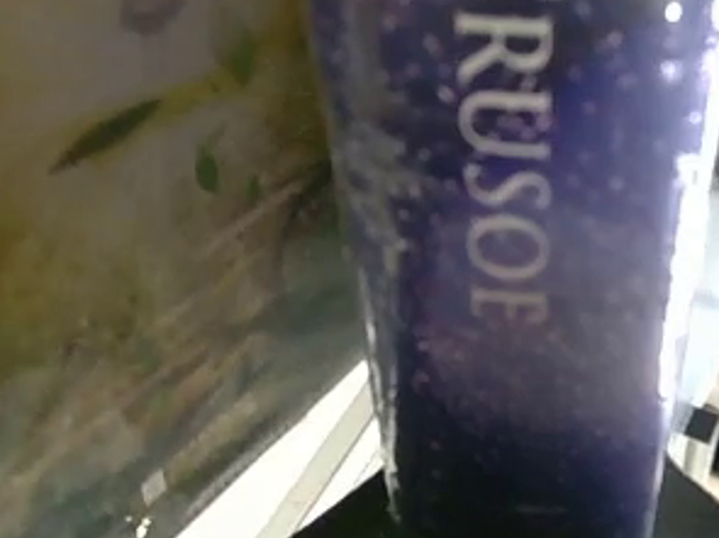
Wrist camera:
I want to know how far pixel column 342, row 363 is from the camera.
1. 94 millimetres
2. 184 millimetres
2.
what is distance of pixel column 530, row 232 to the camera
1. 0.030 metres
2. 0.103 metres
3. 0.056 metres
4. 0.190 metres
3.
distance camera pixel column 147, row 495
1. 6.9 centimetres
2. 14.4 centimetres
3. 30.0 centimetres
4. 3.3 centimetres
2.
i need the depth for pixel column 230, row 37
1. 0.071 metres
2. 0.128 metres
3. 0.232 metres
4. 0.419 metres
2.
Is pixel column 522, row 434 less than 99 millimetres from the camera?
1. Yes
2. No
1.
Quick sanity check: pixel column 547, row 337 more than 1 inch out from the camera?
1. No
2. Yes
2.
